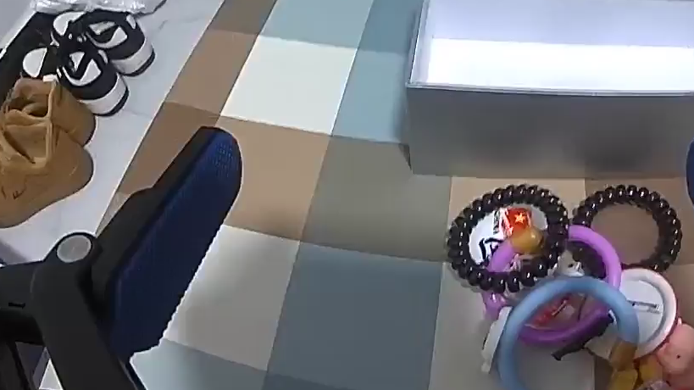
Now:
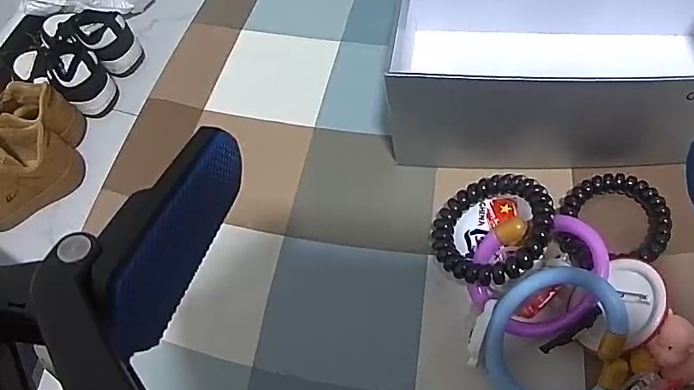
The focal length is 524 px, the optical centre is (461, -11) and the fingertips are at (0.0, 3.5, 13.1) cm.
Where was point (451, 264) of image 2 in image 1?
[466, 271]
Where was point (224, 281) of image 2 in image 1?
[234, 283]
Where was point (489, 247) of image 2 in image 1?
[504, 255]
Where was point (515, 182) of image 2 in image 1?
[530, 192]
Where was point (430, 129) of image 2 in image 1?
[447, 139]
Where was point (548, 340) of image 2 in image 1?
[560, 347]
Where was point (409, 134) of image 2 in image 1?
[426, 143]
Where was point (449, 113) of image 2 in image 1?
[466, 123]
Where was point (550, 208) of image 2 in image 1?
[564, 219]
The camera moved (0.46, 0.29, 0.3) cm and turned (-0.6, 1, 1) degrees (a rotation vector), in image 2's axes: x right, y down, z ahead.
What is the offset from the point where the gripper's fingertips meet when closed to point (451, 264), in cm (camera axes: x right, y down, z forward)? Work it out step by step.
Match in image 1: (466, 271)
Lens distortion: too large to triangulate
Estimated depth ≈ 18.5 cm
Right of the camera ≈ -0.4 cm
Down from the camera ≈ 10.7 cm
From the fingertips = (right, down, depth) − fingertips = (-0.4, 10.7, 18.5) − (0.0, 3.5, 13.1) = (-0.4, 7.2, 5.4) cm
Between the fingers? no
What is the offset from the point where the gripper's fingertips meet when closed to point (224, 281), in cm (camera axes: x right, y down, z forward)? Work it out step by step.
Match in image 1: (234, 283)
Lens distortion: too large to triangulate
Estimated depth ≈ 18.1 cm
Right of the camera ≈ -10.1 cm
Down from the camera ≈ 12.4 cm
From the fingertips = (right, down, depth) − fingertips = (-10.1, 12.4, 18.1) − (0.0, 3.5, 13.1) = (-10.1, 8.9, 5.0) cm
Between the fingers? no
